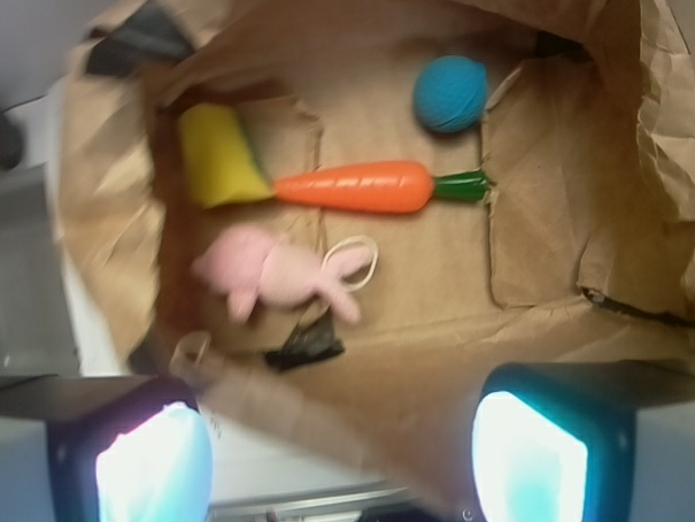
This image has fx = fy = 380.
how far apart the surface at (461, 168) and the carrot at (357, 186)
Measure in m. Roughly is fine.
About 0.07 m.
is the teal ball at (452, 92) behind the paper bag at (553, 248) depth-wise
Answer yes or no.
No.
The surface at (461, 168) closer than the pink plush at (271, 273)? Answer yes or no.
No.
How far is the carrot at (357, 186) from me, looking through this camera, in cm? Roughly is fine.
Somewhere near 21 cm.
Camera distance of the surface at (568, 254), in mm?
233 mm, roughly.
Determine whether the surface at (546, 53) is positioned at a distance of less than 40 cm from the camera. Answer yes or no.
Yes.
